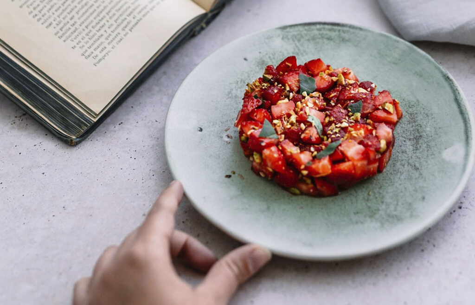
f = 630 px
Q: Determine the physical width of the strawberry tomato tartare.
A: Measured across, the strawberry tomato tartare comes to 3.8 inches.
Q: What's the distance to the strawberry tomato tartare from the camera position?
A: The camera sees the strawberry tomato tartare at a depth of 15.4 inches.
